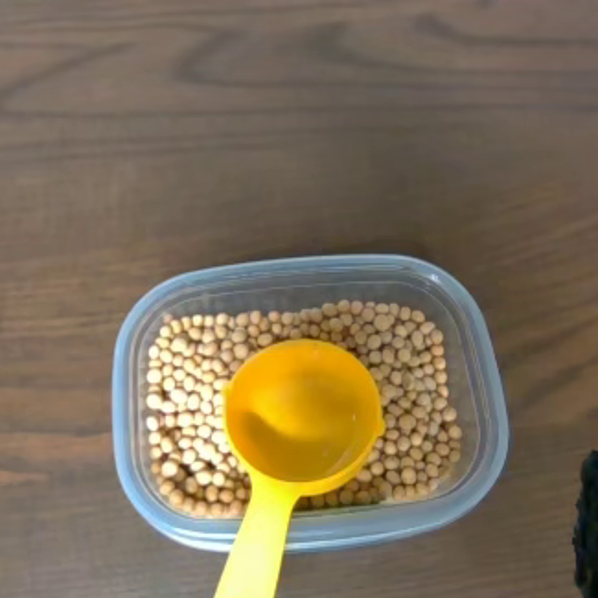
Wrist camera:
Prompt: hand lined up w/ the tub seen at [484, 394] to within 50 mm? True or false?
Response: false

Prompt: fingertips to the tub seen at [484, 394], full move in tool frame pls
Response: 94 mm right, 57 mm down, 143 mm forward

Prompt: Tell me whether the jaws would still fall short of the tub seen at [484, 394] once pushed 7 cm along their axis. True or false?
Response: true

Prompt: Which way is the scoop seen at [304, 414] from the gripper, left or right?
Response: right

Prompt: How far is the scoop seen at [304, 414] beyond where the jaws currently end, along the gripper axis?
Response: 144 mm

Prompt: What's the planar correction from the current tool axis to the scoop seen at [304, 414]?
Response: 19 mm right, 68 mm down

